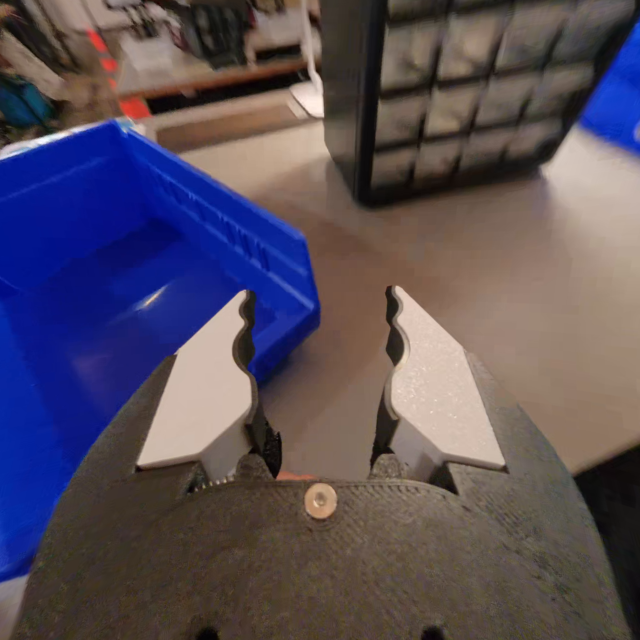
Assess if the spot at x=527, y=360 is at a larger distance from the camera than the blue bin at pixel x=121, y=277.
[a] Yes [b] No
[b]
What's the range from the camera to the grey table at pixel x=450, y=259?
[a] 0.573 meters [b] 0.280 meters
[b]
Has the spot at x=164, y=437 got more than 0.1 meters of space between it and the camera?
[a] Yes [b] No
[b]
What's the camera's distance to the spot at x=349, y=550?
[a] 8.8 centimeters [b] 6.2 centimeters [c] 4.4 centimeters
[c]
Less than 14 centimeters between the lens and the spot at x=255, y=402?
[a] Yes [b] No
[a]
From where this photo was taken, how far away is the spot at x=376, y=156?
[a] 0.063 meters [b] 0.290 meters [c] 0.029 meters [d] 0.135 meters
[b]
